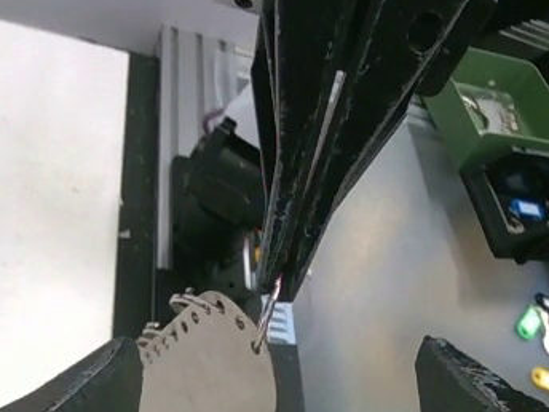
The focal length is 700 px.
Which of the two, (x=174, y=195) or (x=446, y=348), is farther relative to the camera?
(x=174, y=195)

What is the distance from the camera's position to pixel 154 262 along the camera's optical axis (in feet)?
2.03

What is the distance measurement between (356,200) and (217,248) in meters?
0.21

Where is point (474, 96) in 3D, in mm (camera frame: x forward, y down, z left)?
(996, -154, -285)

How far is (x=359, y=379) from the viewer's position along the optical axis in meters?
0.62

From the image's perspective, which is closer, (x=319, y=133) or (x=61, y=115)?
(x=319, y=133)

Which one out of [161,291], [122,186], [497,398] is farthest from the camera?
[122,186]

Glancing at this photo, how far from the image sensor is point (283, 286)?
0.20 m

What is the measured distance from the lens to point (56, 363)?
1.711 ft

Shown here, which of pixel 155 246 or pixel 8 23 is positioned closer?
pixel 155 246

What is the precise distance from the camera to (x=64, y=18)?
0.80 m

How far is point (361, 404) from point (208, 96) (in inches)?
14.89

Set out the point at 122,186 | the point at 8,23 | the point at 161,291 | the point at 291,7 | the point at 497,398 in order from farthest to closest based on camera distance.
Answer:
the point at 8,23, the point at 122,186, the point at 161,291, the point at 291,7, the point at 497,398

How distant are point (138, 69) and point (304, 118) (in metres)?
0.63

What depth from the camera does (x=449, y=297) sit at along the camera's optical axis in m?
0.73

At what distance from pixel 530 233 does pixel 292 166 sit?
2.147 ft

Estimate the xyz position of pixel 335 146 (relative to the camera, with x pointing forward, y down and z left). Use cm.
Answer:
(17.8, -1.5, -1.6)

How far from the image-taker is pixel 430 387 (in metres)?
0.13

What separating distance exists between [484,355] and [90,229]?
0.41 m

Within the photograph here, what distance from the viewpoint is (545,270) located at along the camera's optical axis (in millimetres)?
825

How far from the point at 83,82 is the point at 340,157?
1.954 feet

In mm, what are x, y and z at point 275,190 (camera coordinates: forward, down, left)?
(186, -4, 0)

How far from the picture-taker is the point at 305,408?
0.58m
